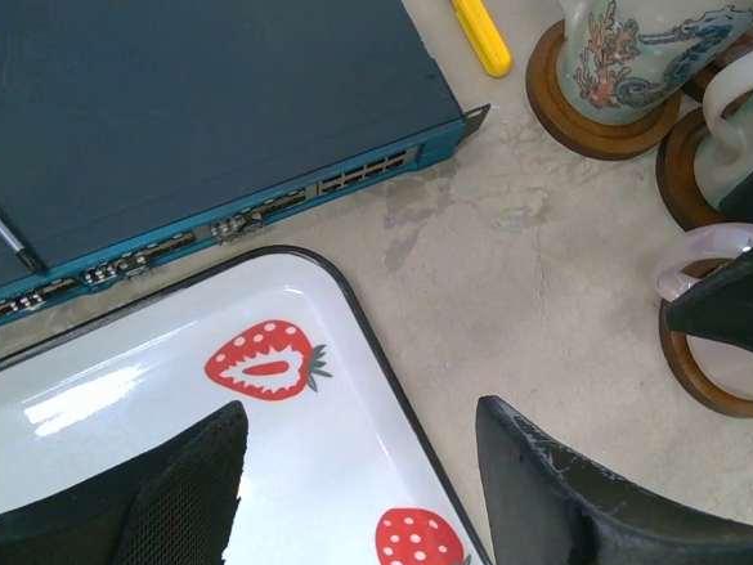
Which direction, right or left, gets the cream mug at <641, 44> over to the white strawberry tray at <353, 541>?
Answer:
Left
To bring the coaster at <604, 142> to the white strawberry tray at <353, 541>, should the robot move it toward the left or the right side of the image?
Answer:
Left
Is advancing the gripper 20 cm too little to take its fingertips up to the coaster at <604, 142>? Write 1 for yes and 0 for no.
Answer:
1
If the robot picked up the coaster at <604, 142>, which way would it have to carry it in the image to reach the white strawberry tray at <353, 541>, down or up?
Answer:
Down
